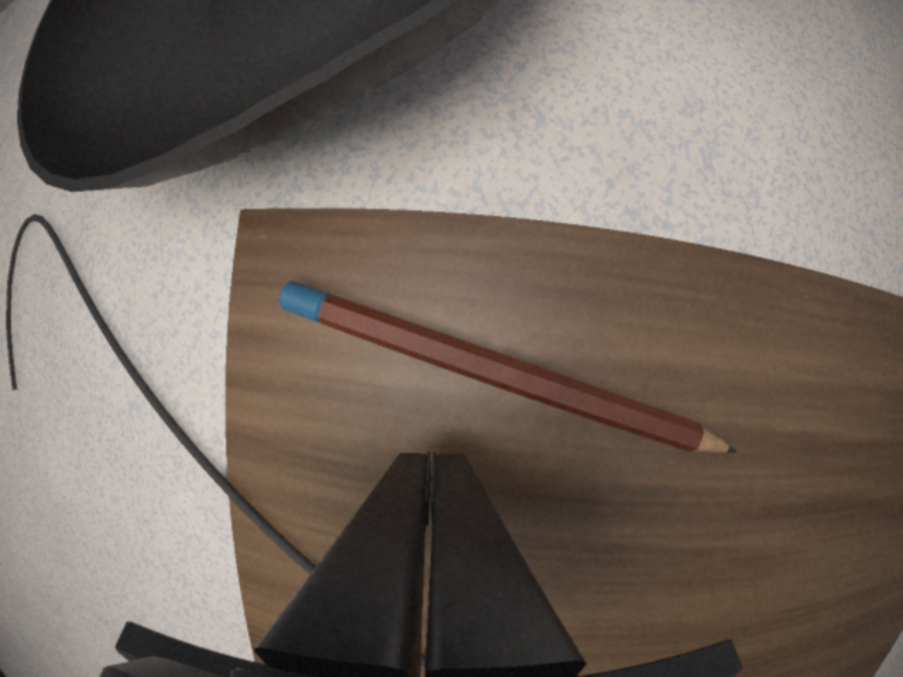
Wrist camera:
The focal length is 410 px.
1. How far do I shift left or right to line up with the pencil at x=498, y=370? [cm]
right by 1.5
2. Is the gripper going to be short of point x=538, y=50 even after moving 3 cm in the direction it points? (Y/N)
Y.
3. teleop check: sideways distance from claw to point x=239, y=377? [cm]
left by 6.0
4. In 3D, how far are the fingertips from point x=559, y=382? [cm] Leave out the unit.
3.5
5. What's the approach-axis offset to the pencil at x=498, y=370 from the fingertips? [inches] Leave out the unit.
0.6
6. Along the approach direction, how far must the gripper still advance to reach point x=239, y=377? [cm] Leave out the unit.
2.8
